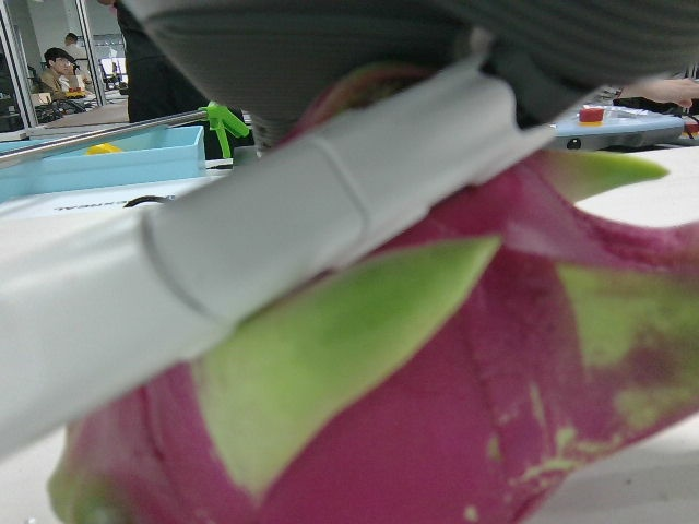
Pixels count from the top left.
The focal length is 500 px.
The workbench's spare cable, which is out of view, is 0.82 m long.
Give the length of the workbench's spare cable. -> The spare cable is 0.82 m long.
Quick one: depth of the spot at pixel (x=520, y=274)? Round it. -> 8 cm
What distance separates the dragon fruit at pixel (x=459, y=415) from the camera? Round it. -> 8 cm
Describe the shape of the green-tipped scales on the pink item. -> They are leaf-like and taper to a point.
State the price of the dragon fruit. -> Can't tell from the photo.
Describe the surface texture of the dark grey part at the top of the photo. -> Fine parallel ridges
